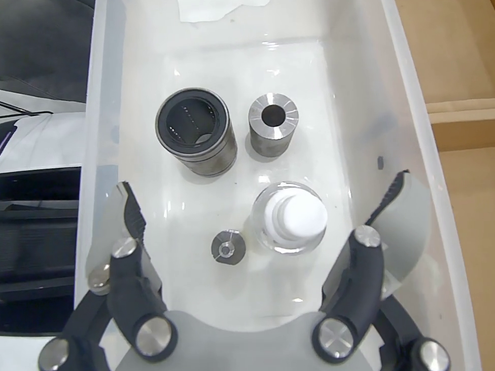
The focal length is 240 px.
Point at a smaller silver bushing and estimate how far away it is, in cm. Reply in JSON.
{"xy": [274, 112], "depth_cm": 18.9}
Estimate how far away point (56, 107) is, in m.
0.52
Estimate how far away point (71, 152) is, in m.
0.48
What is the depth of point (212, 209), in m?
0.22
